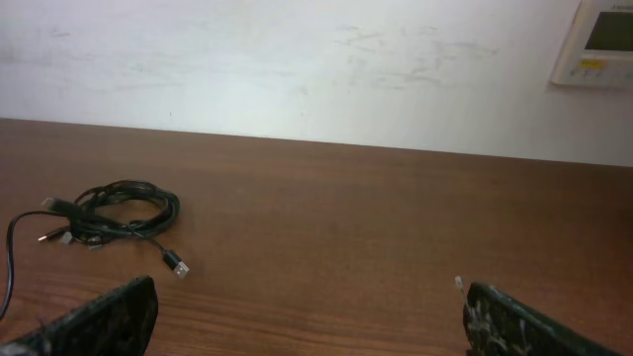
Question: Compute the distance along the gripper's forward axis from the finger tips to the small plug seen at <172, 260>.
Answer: approximately 0.188m

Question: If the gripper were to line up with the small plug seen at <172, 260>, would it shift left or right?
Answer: left

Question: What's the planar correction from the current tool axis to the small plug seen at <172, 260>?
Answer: left: 0.145m, then down: 0.141m

